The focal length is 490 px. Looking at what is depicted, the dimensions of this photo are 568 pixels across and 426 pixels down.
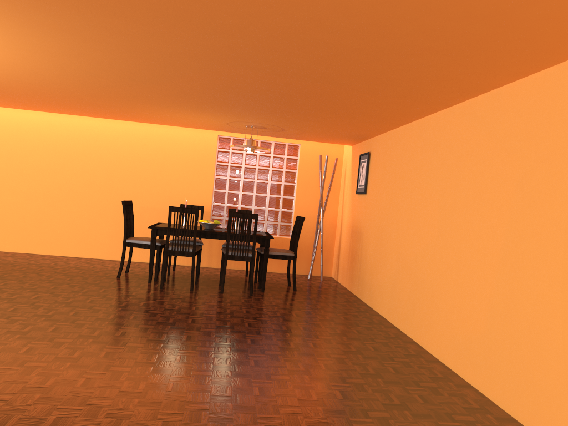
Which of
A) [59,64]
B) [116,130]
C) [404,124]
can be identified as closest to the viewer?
[59,64]

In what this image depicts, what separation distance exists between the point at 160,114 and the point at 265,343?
112 inches

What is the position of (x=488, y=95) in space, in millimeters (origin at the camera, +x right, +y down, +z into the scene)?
(1219, -703, 2934)

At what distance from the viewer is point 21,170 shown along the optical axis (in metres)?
6.08

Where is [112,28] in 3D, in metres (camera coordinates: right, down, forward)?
(-0.84, -0.91, 2.42)

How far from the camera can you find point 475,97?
10.1 feet

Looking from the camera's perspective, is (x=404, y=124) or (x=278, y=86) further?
(x=404, y=124)

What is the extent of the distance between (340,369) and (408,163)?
196 centimetres

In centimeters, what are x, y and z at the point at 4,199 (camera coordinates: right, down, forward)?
(-345, -16, 607)

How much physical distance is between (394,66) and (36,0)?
1.73 metres

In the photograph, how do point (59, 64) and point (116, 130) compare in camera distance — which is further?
point (116, 130)

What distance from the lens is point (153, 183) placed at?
6.27m

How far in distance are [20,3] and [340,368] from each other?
2.49 meters

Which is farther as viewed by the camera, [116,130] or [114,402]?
[116,130]

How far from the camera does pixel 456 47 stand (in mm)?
2221

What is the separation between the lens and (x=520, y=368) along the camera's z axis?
2.39m

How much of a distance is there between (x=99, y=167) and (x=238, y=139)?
5.84 feet

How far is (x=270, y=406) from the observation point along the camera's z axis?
2268 millimetres

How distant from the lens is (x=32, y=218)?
20.1ft

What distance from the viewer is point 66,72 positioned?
11.5ft

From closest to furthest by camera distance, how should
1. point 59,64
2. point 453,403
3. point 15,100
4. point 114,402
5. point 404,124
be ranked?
point 114,402 → point 453,403 → point 59,64 → point 404,124 → point 15,100

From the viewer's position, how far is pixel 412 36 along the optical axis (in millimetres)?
2141

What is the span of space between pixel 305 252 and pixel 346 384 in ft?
12.8
